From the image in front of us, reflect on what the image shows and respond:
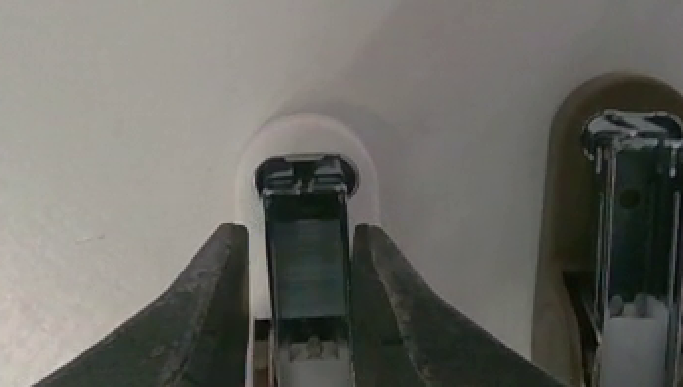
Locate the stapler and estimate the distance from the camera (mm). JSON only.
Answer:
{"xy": [310, 239], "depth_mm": 152}

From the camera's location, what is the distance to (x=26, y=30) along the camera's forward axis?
6.14 inches

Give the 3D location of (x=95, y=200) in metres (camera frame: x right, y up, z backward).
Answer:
(-0.048, -0.001, -0.165)

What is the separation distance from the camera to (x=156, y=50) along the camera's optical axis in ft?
0.519

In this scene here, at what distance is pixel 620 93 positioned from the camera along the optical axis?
0.161 meters

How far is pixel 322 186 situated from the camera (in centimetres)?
15.1

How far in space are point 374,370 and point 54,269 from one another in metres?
0.090

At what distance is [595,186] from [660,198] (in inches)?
0.45

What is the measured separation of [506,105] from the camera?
16.5cm

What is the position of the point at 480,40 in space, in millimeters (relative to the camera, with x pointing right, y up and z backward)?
(26, 29, -161)

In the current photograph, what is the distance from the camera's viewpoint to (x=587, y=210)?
0.159 meters

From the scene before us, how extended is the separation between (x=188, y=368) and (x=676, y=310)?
4.06 inches

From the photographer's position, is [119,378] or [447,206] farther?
[447,206]

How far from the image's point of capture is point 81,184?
164mm

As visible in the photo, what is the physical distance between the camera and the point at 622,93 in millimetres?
160

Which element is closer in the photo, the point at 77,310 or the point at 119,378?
the point at 119,378

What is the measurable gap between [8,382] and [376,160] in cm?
8.8
